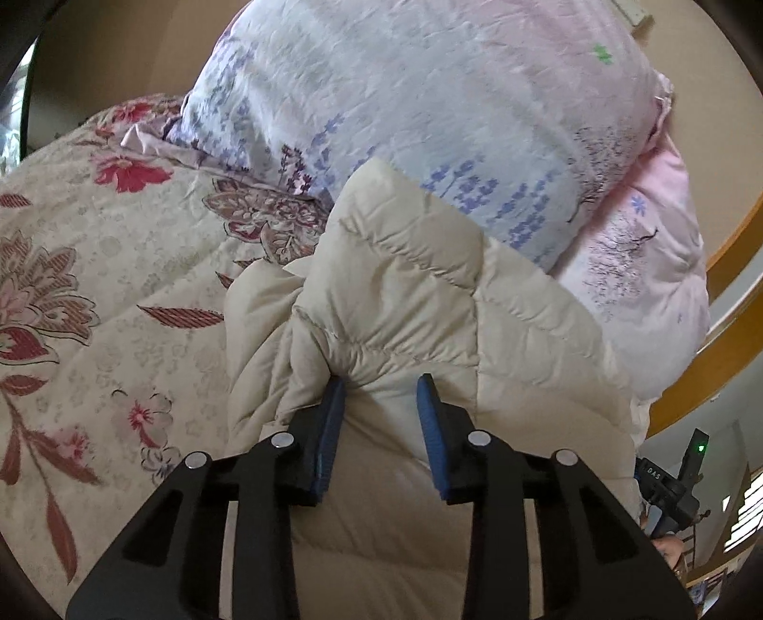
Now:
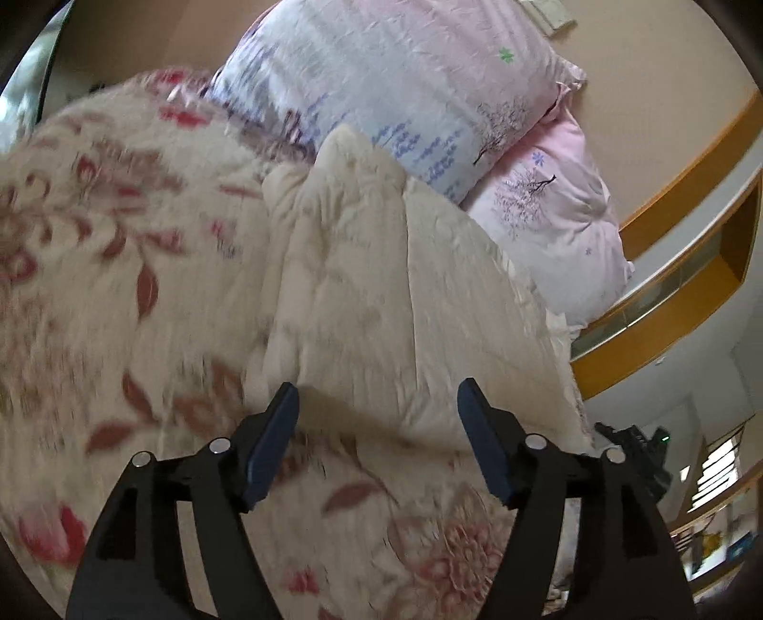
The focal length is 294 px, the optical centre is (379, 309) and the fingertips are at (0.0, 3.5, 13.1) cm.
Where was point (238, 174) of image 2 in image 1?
[190, 278]
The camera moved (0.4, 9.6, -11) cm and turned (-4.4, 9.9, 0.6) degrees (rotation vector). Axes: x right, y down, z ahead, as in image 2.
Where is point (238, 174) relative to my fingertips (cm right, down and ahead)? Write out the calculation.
Same point in image 1: (190, 278)
Lens distortion: large, but it mostly cancels out here
With the camera's turn undone = (190, 278) rotated by (4.4, -9.9, -0.6) degrees = (105, 251)
Disparity in x = 105 − 238 = -133 px
Pixels from centre = 105 − 379 = -274 px
Depth = (focal length × move right − pixels from centre × move ahead) / disparity = (294 × 0.4 − (-274) × (-11)) / (-133) = (117.6 − 3014) / (-133) = -2896.4 / (-133) = 21.8 cm
Right of the camera ≈ -12.6 cm
Down from the camera ≈ -12.0 cm
Offset = (right, down, depth) − fingertips = (-12.6, -12.0, 21.8) − (0.0, 3.5, 13.1) = (-12.6, -15.5, 8.7) cm
Between the fingers? no
